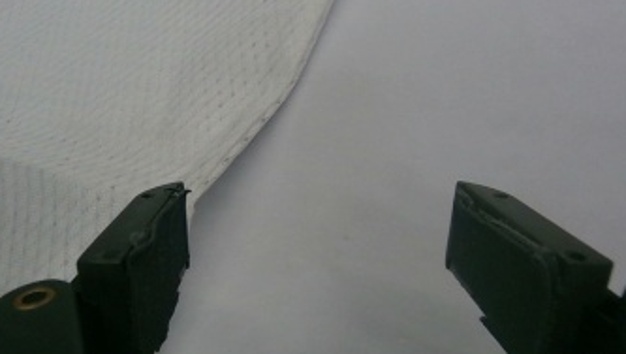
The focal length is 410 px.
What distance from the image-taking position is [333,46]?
8.05 inches

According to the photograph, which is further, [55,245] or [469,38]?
[469,38]

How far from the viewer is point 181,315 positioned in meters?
0.15

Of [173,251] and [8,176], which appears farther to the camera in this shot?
[8,176]

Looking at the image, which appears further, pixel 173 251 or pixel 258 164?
pixel 258 164

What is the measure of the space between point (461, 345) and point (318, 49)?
14.4 centimetres

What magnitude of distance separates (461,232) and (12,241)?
176 mm

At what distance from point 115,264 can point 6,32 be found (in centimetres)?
23.6

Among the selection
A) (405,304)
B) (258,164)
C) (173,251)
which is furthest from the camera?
(258,164)

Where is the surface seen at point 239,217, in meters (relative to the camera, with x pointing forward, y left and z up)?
(0.166, 0.030, -0.017)

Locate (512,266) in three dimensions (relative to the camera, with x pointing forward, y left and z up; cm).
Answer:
(7.9, -3.7, -1.7)

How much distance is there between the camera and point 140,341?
0.229ft

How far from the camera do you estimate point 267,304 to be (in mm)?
150

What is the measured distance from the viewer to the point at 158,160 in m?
0.18

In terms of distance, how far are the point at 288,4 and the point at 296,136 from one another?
3.23 inches

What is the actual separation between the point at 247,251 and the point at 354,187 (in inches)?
1.99

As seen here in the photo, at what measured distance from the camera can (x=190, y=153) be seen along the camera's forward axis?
7.10 inches

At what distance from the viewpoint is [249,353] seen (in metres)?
0.14

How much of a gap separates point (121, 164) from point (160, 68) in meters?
0.06

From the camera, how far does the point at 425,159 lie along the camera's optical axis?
0.17m

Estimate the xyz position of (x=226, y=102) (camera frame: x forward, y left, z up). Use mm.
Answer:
(192, 41, 35)

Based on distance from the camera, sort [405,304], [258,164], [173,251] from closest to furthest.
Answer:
[173,251], [405,304], [258,164]

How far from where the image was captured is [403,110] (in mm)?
185
